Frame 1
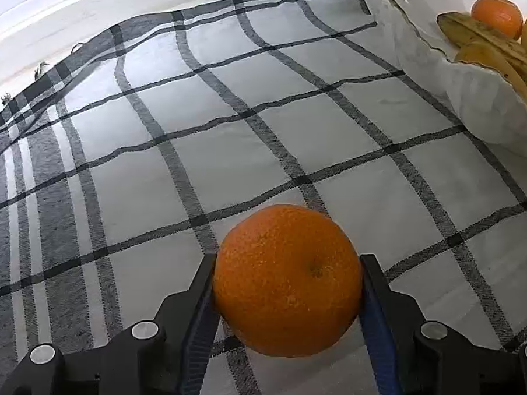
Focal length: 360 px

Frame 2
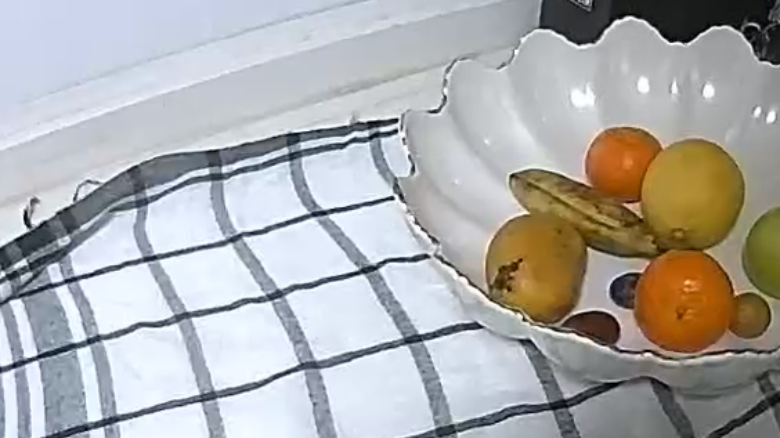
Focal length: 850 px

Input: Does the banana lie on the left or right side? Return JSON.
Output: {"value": "right"}
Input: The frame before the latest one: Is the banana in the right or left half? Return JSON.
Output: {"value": "right"}
